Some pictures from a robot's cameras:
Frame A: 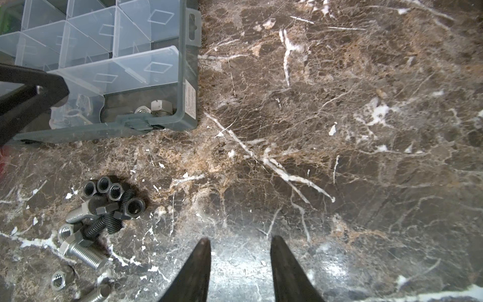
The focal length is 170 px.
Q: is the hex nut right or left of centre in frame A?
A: Left
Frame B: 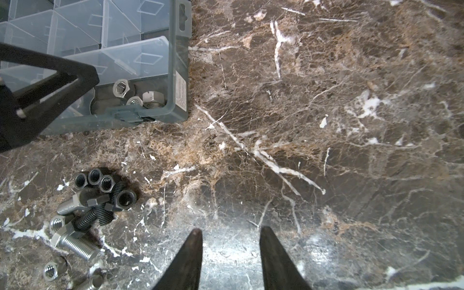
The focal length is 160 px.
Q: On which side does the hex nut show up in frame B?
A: Left
